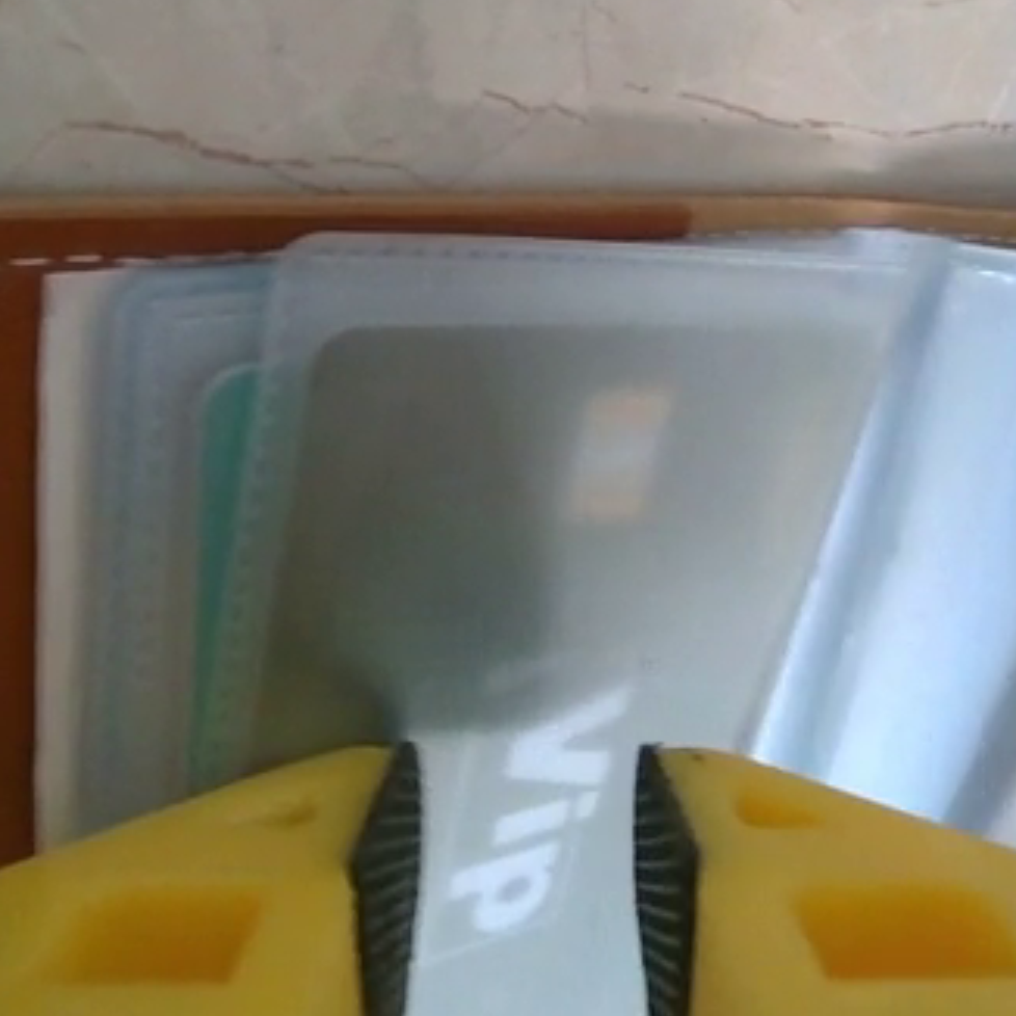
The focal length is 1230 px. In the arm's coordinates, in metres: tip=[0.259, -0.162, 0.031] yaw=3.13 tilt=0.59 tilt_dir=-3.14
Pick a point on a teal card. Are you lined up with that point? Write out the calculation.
Teal card: at (229, 500)
Spot straight below the gripper: (473, 752)
Gap right in the picture ≈ -0.016 m
Gap up in the picture ≈ 0.028 m
Picture right, in the arm's axes = (cos(yaw), sin(yaw)) = (cos(3.13), sin(3.13)) = (-1.000, 0.012)
Picture up, in the arm's axes = (-sin(yaw), cos(yaw)) = (-0.012, -1.000)
Move = gap right × picture right + gap up × picture up = -0.016 × (-1.000, 0.012) + 0.028 × (-0.012, -1.000) = (0.016, -0.028) m
Target = tip + move = (0.259, -0.162) + (0.016, -0.028) = (0.275, -0.190) m
Length of the move = √(0.016² + (-0.028)²) = 0.032 m
Lined up (within 0.02 m)? 0.032 ≥ 0.02, so no
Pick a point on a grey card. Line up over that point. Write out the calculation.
Grey card: at (578, 534)
Spot straight below the gripper: (473, 752)
Gap right in the picture ≈ 0.011 m
Gap up in the picture ≈ 0.017 m
Picture right, in the arm's axes = (cos(yaw), sin(yaw)) = (cos(3.13), sin(3.13)) = (-1.000, 0.012)
Picture up, in the arm's axes = (-sin(yaw), cos(yaw)) = (-0.012, -1.000)
Move = gap right × picture right + gap up × picture up = 0.011 × (-1.000, 0.012) + 0.017 × (-0.012, -1.000) = (-0.011, -0.017) m
Target = tip + move = (0.259, -0.162) + (-0.011, -0.017) = (0.248, -0.179) m
Length of the move = √((-0.011)² + (-0.017)²) = 0.02025 m
Already lined up (within 0.02 m)? 0.02025 ≥ 0.02, so no
